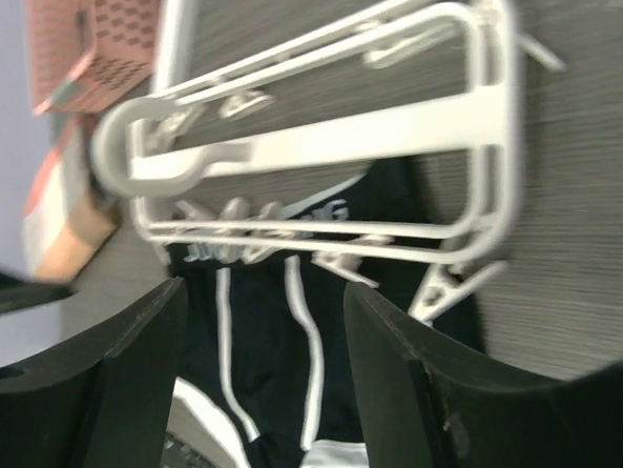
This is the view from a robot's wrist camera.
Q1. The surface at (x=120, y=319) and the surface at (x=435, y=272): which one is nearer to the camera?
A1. surface at (x=120, y=319)

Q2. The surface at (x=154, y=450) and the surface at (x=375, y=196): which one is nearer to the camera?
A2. surface at (x=154, y=450)

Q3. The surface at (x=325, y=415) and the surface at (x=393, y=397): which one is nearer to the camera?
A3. surface at (x=393, y=397)

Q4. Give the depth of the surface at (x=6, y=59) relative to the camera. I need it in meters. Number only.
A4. 0.755

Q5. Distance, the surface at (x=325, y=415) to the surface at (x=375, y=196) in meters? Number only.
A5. 0.154

